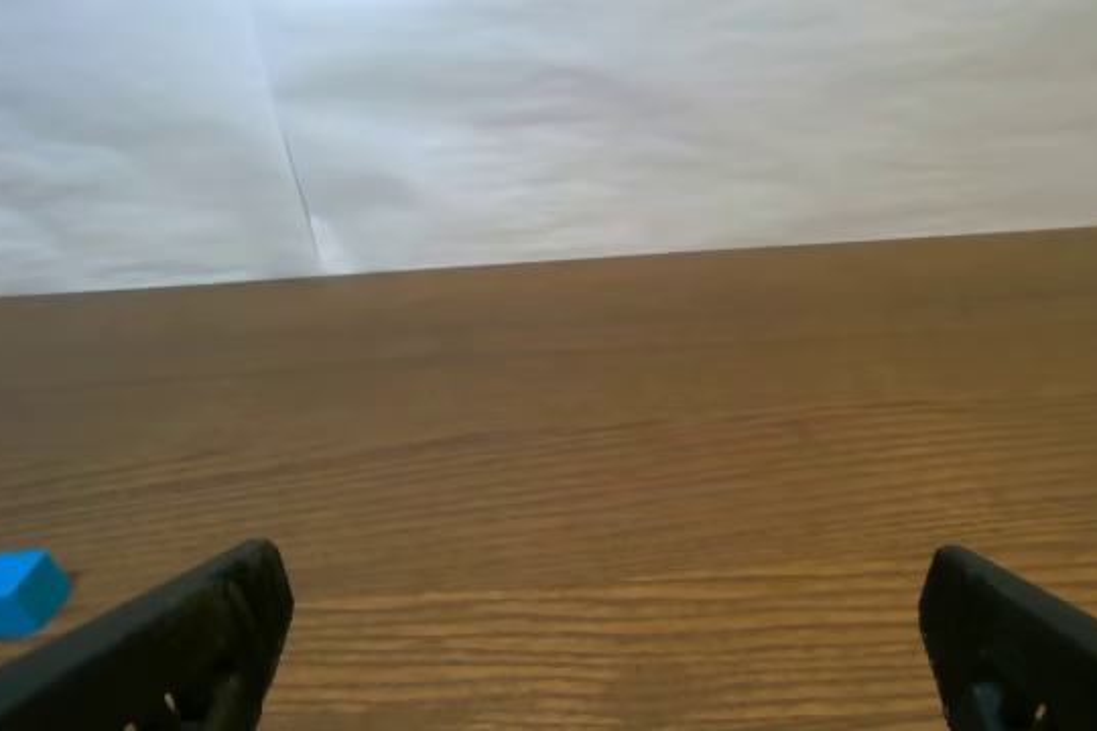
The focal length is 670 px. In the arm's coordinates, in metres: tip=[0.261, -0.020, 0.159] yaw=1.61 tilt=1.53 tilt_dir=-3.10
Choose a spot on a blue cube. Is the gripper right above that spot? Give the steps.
Blue cube: at (15, 591)
Spot straight below the gripper: below the image
Gap right in the image ~ -0.268 m
Gap up in the image ~ 0.127 m
Image right, in the arm's axes = (cos(yaw), sin(yaw)) = (cos(1.61), sin(1.61)) = (-0.039, 0.999)
Image up, in the arm's axes = (-sin(yaw), cos(yaw)) = (-0.999, -0.039)
Move = gap right * image right + gap up * image up = -0.268 * (-0.039, 0.999) + 0.127 * (-0.999, -0.039) = (-0.116, -0.273) m
Goal = tip + move = (0.261, -0.020) + (-0.116, -0.273) = (0.145, -0.293) m
Distance to move = sqrt((-0.116)**2 + (-0.273)**2) = 0.297 m
Lined up (within 0.02 m)? 0.297 >= 0.02, so no
